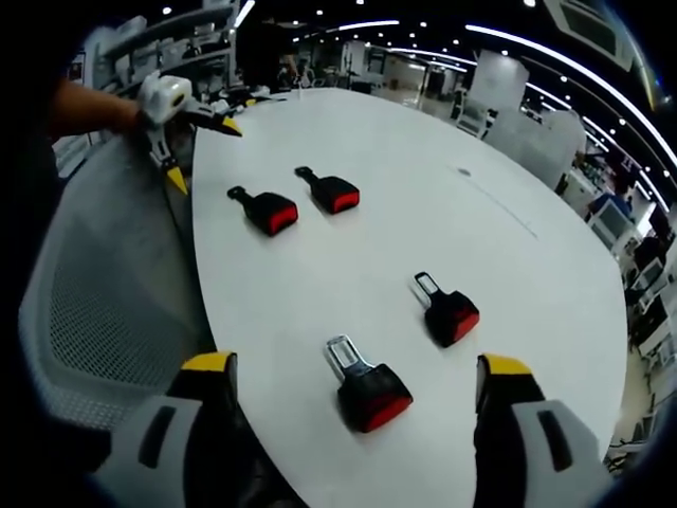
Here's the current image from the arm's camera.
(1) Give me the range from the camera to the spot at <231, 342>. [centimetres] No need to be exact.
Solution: 18 centimetres
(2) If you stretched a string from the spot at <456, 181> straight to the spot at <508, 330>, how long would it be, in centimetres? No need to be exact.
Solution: 36 centimetres
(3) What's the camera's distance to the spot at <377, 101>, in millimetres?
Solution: 1125 millimetres
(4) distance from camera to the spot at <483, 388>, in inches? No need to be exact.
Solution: 3 inches
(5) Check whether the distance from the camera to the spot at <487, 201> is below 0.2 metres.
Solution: no
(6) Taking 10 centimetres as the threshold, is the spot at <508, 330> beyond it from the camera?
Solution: yes
